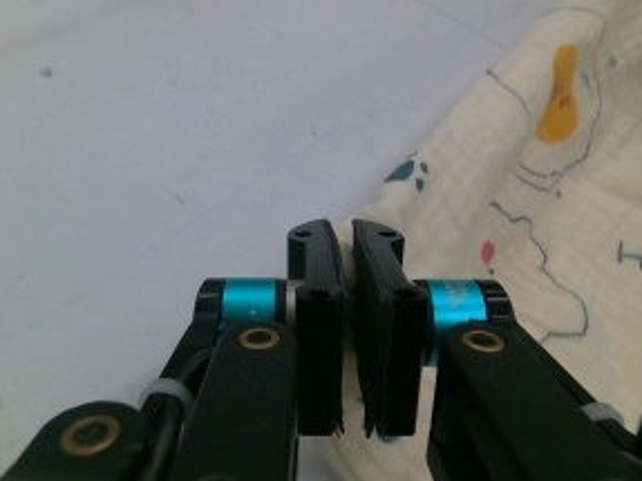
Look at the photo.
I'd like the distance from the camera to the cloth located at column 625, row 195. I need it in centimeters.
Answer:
20.4 centimeters
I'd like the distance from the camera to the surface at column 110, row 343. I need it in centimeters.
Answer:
14.6 centimeters
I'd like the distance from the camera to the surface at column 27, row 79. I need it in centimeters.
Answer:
21.3 centimeters
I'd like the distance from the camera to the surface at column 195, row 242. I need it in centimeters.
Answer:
17.1 centimeters
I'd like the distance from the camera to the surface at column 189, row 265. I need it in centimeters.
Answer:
16.5 centimeters
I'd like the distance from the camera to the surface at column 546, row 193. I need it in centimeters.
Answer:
19.8 centimeters
